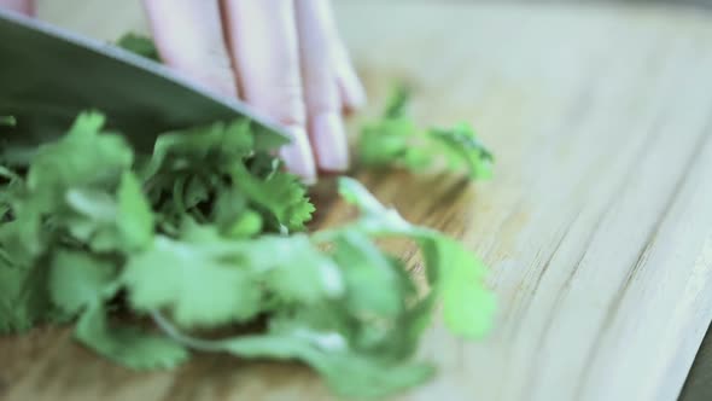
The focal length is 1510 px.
[request] What's the range from the camera to the cilantro leaf at pixel <438, 265>? Reply in plain English.
[reply] Approximately 47.6 centimeters.
[request] Before the grasp: does the leafy green at pixel <420, 143> fit within a 5 centimeters grip aperture? Write 1 for yes and 0 for no.
[reply] 1
[request] Looking at this photo, what's the depth of the leafy green at pixel <420, 143>? Reply in plain English.
[reply] Looks like 60.5 centimeters.
